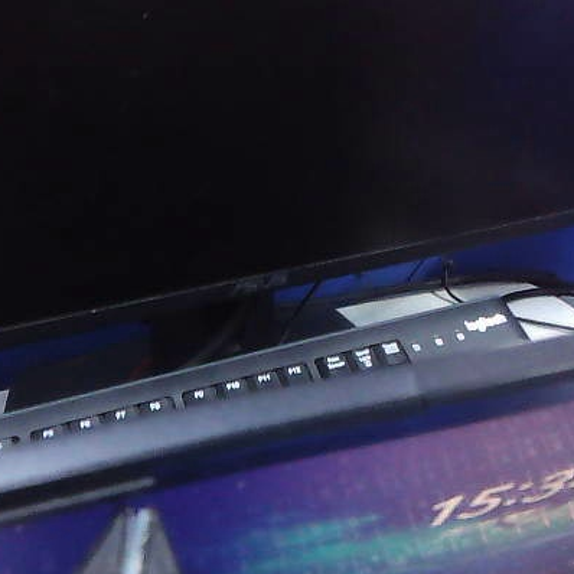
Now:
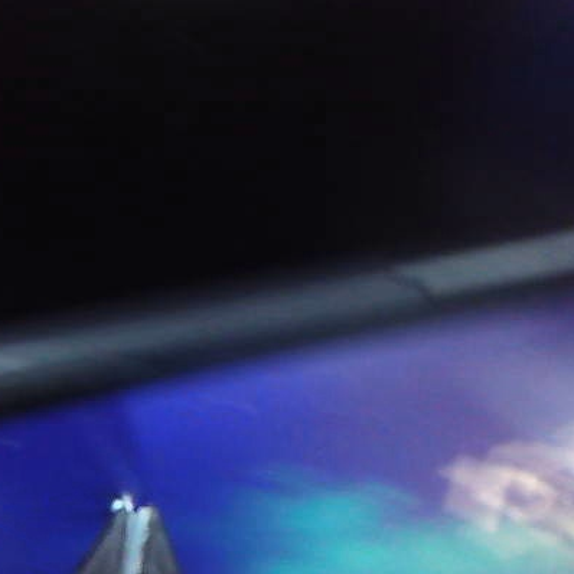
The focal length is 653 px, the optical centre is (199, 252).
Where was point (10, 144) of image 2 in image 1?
[56, 111]
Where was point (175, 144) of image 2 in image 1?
[179, 114]
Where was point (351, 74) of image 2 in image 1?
[318, 62]
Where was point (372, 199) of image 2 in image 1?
[341, 165]
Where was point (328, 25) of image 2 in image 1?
[297, 24]
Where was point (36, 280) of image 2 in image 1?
[73, 217]
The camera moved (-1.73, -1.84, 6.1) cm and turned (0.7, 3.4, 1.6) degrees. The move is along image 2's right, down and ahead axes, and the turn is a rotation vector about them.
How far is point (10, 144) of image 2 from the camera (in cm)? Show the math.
Same point in image 1: (56, 111)
Lens distortion: small
With the camera's turn undone = (56, 111) rotated by (-0.7, -3.4, -1.6) degrees = (11, 122)
Disparity in y = 122 - 144 = -22 px
Pixels from centre = 122 - 252 = -130 px
Depth = (focal length * move down - pixels from centre * move ahead) / disparity = (653 * (-1.84) - (-130) * 6.1) / (-22) = (-1201.52 - (-793)) / (-22) = -408.52 / (-22) = 18.6 cm
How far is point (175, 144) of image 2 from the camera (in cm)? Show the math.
Same point in image 1: (179, 114)
Lens distortion: small
With the camera's turn undone = (179, 114) rotated by (-0.7, -3.4, -1.6) degrees = (136, 123)
Disparity in x = 136 - 175 = -39 px
Pixels from centre = 136 - 199 = -63 px
Depth = (focal length * move right - pixels from centre * move ahead) / disparity = (653 * (-1.73) - (-63) * 6.1) / (-39) = (-1129.69 - (-384.3)) / (-39) = -745.39 / (-39) = 19.1 cm
